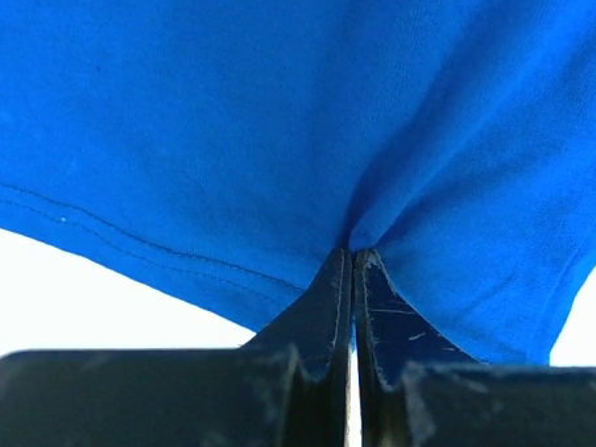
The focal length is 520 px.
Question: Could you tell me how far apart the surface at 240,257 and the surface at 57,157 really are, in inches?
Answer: 2.6

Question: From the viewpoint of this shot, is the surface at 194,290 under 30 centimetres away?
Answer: yes

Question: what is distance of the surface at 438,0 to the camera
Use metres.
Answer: 0.113

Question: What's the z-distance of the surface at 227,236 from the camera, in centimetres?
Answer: 16.6

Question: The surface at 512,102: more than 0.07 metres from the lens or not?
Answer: yes

